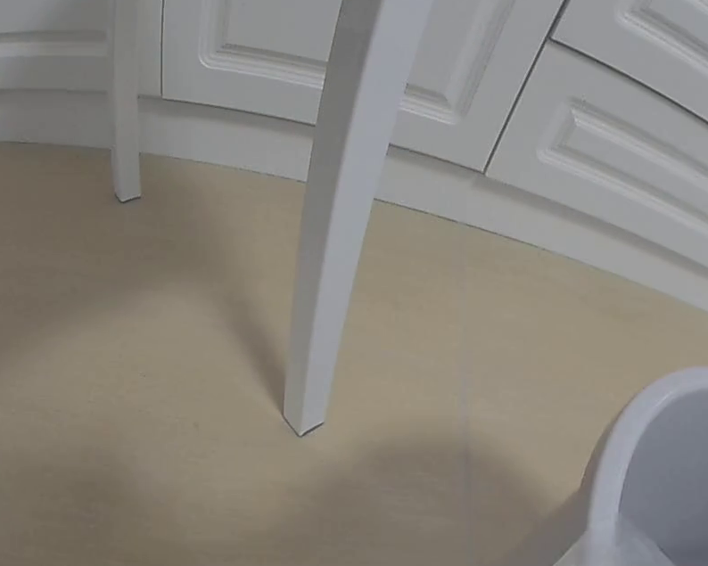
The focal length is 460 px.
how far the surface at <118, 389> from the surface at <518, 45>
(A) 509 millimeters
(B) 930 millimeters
(A) 509 millimeters

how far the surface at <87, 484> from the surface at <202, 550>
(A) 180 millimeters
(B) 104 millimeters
(B) 104 millimeters

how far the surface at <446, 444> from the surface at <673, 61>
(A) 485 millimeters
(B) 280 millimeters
(A) 485 millimeters

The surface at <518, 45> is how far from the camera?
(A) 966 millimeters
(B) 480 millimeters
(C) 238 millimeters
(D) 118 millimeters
(B) 480 millimeters

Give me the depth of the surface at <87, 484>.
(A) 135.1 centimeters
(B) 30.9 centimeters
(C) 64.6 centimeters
(B) 30.9 centimeters

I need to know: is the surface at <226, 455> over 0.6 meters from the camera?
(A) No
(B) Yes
(A) No

